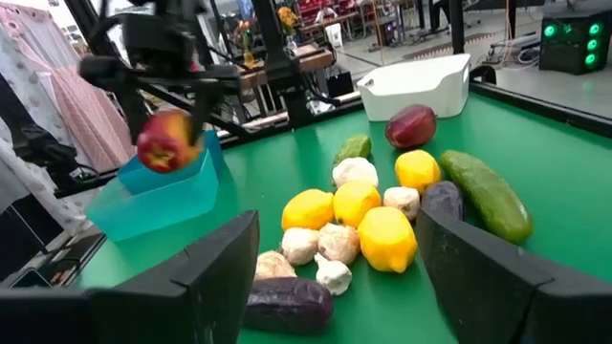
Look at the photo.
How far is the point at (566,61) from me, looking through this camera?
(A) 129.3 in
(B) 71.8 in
A
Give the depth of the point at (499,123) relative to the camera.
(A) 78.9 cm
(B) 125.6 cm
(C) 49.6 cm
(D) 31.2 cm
C
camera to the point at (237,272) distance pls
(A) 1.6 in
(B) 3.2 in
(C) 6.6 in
B
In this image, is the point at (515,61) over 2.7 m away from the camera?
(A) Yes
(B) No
A
